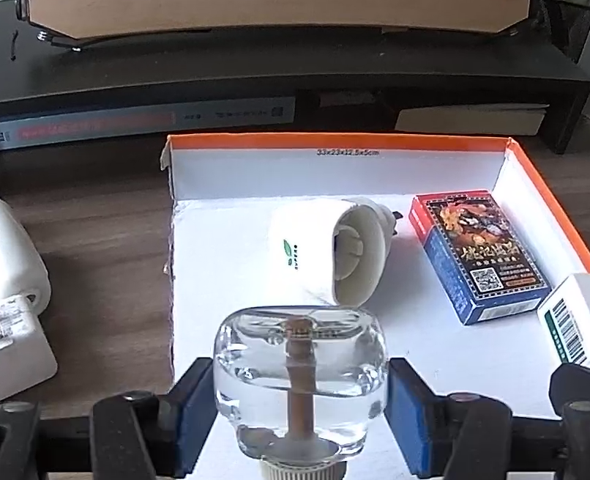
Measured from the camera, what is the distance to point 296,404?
0.126 meters

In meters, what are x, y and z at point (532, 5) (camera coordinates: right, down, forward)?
(0.254, -0.252, 0.509)

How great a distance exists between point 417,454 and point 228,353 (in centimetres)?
5.4

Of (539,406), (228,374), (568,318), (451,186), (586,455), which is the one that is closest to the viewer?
(586,455)

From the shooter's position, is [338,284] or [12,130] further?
[12,130]

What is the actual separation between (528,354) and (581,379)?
0.140 metres

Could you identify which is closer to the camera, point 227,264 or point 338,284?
point 338,284

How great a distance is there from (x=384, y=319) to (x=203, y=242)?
11.4cm

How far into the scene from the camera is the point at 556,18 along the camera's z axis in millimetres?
498

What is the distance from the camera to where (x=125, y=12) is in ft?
1.071

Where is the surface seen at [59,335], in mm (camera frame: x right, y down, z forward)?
(-125, 50, 267)

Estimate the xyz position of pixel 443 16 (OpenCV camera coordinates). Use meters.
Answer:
(0.113, -0.171, 0.382)

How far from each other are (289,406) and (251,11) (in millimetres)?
296

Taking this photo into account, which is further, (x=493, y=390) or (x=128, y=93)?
(x=128, y=93)

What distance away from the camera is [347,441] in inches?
5.01

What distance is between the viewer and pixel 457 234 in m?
0.316

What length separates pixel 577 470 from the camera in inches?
2.81

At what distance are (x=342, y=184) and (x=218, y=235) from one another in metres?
0.087

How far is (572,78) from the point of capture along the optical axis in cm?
38.2

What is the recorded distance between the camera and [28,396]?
238 millimetres

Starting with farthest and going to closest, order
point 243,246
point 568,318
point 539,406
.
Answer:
1. point 243,246
2. point 539,406
3. point 568,318

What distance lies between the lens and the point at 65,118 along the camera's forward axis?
1.203ft

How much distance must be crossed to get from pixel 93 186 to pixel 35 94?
79 millimetres
